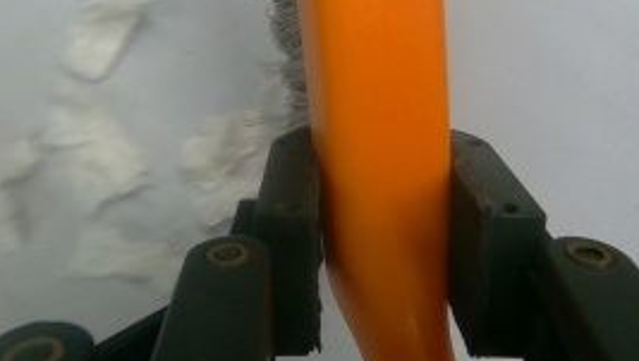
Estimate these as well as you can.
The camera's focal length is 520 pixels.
- sensor-to-orange handle located at <379, 96> distance: 8.2 cm
- distance from the spot at <408, 130> to the orange handle located at <379, 96>: 0.7 cm
- the spot at <70, 266> vs the spot at <408, 130> nearer: The spot at <408, 130>
- camera range to the spot at <455, 228>: 8.6 cm
- distance from camera to the spot at <118, 70>: 17.9 cm
- which farther the spot at <25, 75> or the spot at <381, 343>: The spot at <25, 75>
- the spot at <455, 228> to the spot at <118, 70> straight line: 13.9 cm
